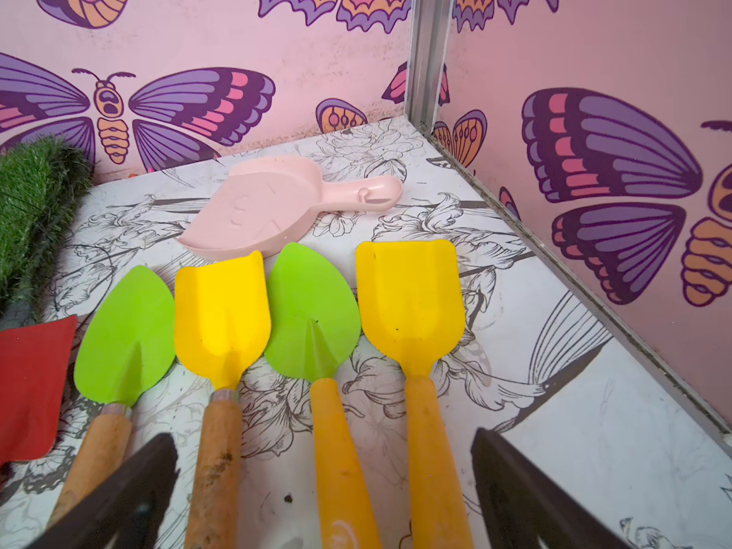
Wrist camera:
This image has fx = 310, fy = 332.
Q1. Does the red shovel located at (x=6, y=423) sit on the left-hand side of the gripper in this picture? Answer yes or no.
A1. Yes

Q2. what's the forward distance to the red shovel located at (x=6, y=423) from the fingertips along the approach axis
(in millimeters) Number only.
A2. 69

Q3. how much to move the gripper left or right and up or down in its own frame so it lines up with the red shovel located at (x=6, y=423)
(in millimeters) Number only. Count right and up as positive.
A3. -198, -76

